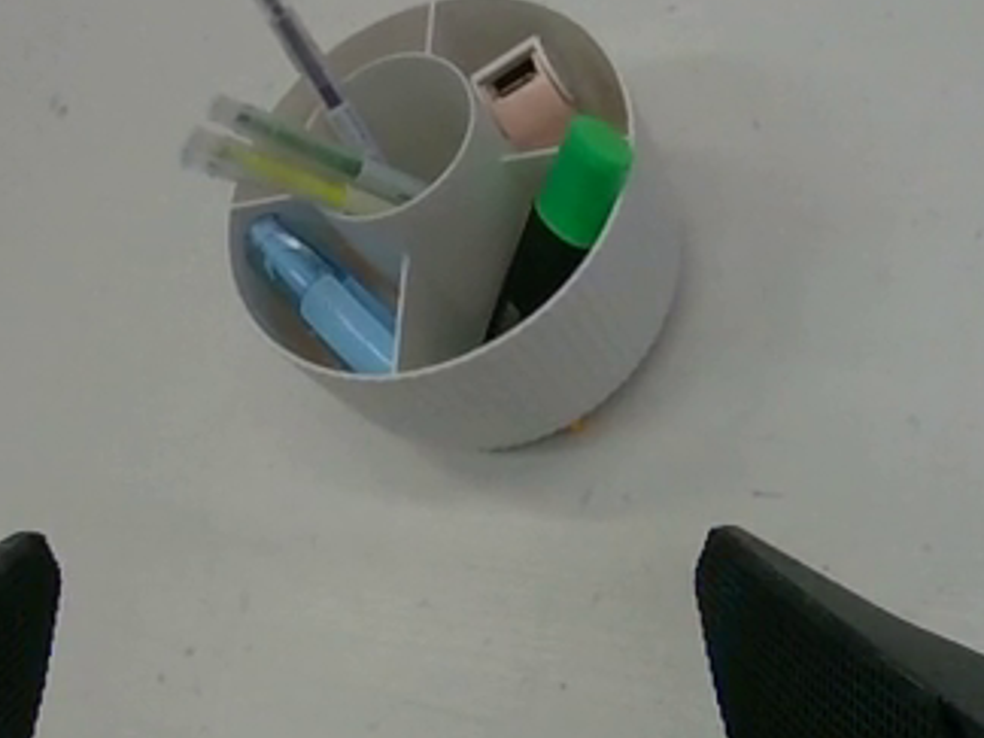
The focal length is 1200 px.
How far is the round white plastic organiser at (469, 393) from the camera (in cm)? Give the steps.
True span ≈ 14.4 cm
Opposite edges: (351, 406), (596, 43)
Apparent span = √((596 - 351)² + (406 - 43)²) = 438 px
Distance = focal length × true span / apparent span = 1200 × 14.4 / 438 = 39.5 cm
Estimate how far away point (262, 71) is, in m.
0.592
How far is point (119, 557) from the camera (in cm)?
51.1
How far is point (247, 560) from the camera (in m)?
0.482
